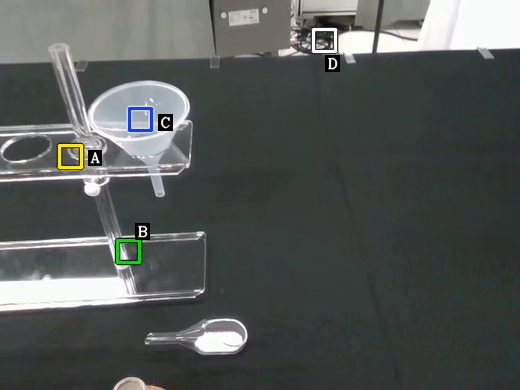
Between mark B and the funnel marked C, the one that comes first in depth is the funnel marked C.
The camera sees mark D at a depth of 90 inches.
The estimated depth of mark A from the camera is 18 inches.
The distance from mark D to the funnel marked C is 77 inches.
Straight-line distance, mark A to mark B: 7 inches.
